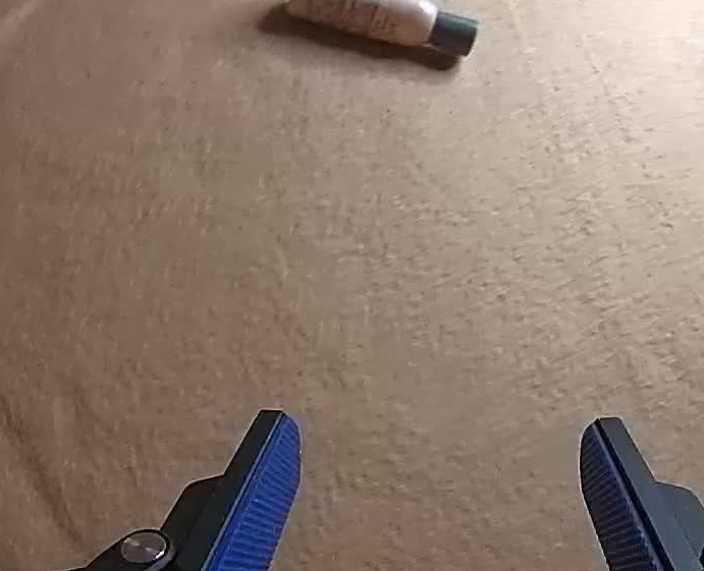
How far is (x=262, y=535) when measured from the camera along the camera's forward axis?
3.89 inches

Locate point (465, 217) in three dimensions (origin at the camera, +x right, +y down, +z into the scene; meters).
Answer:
(0.037, -0.022, 0.201)

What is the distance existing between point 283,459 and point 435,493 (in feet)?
0.206

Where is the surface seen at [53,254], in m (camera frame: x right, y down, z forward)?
(-0.089, -0.008, 0.171)

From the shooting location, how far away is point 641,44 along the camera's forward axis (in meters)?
0.267

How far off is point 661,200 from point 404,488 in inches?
5.94

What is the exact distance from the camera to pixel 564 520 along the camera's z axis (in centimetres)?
16.2

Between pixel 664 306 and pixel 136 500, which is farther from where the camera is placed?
pixel 664 306

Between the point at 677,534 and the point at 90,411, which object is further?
the point at 90,411

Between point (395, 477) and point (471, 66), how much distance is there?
0.524ft

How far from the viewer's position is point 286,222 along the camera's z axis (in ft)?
0.622

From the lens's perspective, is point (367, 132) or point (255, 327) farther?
point (367, 132)

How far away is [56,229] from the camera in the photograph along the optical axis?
0.574 feet

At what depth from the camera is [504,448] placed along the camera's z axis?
16.9 centimetres

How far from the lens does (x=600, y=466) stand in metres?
0.100

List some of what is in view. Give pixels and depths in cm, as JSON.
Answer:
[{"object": "tan felt bench", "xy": [232, 279], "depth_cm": 17.8}]

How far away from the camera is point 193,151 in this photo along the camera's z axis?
19.5 centimetres

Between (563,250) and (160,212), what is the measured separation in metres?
0.131
